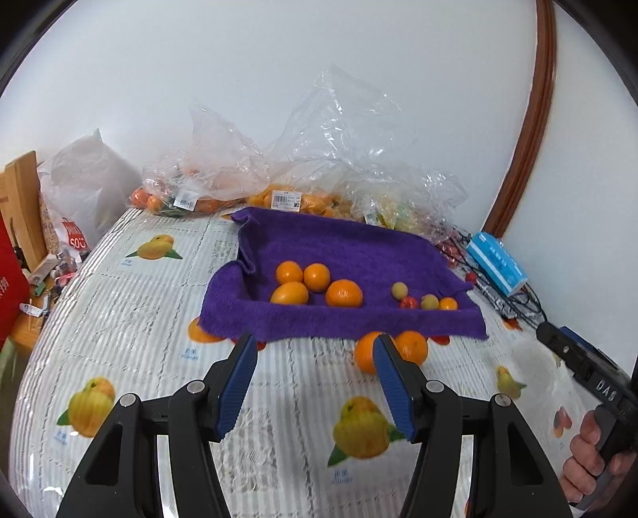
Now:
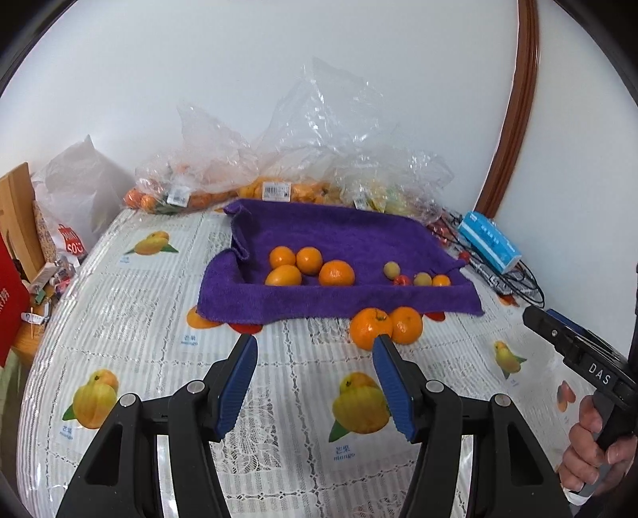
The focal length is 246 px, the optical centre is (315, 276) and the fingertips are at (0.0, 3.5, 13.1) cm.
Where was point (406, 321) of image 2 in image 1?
[412, 346]
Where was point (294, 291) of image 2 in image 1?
[300, 310]
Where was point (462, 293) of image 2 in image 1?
[468, 317]
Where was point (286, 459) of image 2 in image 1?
[284, 481]
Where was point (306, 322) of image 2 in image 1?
[310, 341]
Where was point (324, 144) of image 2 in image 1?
[339, 157]
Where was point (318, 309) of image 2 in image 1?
[324, 329]
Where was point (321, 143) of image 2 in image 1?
[336, 156]
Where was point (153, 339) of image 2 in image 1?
[152, 349]
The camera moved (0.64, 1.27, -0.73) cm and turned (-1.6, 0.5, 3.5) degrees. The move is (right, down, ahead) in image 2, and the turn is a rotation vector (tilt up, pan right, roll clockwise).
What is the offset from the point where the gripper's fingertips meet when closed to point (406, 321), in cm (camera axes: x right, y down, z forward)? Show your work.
Match in image 1: (412, 346)
Lens distortion: too large to triangulate
Depth ≈ 24.4 cm
Right of the camera ≈ 9.7 cm
Down from the camera ≈ 4.8 cm
Offset = (right, down, depth) - fingertips = (9.7, 4.8, 24.4) - (0.0, 3.5, 13.1) = (9.7, 1.3, 11.3) cm
Between the fingers? no
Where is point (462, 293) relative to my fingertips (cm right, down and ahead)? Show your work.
Match in image 1: (468, 317)
Lens distortion: too large to triangulate
Depth ≈ 30.1 cm
Right of the camera ≈ 20.7 cm
Down from the camera ≈ 2.3 cm
Offset = (right, down, depth) - fingertips = (20.7, 2.3, 30.1) - (0.0, 3.5, 13.1) = (20.7, -1.2, 17.0) cm
Between the fingers? no
